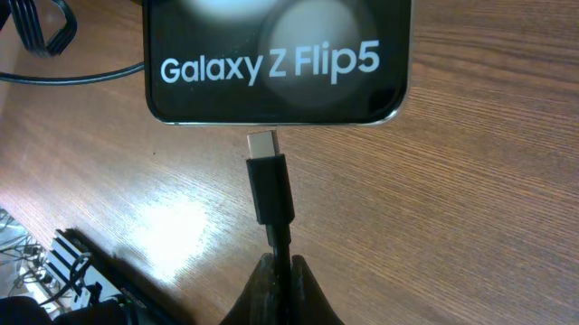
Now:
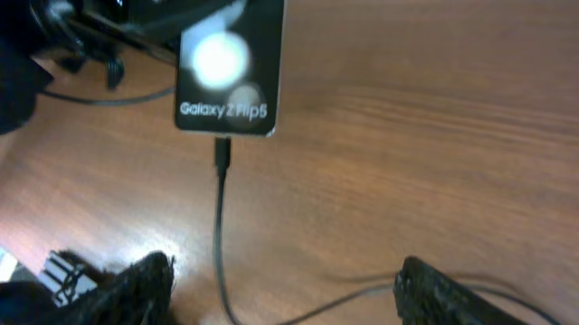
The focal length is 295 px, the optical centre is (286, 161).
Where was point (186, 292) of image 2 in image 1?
[206, 295]
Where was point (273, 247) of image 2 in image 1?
[314, 256]
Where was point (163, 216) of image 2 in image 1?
[174, 200]
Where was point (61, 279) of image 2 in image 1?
[70, 263]
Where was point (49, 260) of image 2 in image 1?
[56, 240]
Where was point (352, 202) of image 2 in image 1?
[430, 206]
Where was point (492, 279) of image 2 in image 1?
out of view
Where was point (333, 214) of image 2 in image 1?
[400, 220]
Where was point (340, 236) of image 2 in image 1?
[410, 251]
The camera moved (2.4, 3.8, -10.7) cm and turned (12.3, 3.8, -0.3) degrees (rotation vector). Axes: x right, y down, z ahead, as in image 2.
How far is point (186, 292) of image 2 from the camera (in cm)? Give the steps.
Match in image 1: (206, 295)
Lens distortion: small
With the camera's turn undone = (206, 295) rotated by (-12.3, -3.8, 0.3) degrees = (171, 385)
Shift in y = 385 - 292 = 93 px
Pixels from centre = 385 - 161 = 224 px
Depth = (focal length * move down - pixels from centre * move ahead) / shift = (295 * 3.8 - 224 * (-10.7)) / 93 = (1121 - (-2396.8)) / 93 = 3517.8 / 93 = 37.8 cm
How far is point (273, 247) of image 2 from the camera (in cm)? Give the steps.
Match in image 1: (314, 256)
Lens distortion: small
With the camera's turn undone = (314, 256) rotated by (-12.3, -3.8, 0.3) degrees = (295, 332)
Shift in y = 332 - 247 = 85 px
Pixels from centre = 332 - 161 = 171 px
Depth = (focal length * move down - pixels from centre * move ahead) / shift = (295 * 3.8 - 171 * (-10.7)) / 85 = (1121 - (-1829.7)) / 85 = 2950.7 / 85 = 34.7 cm
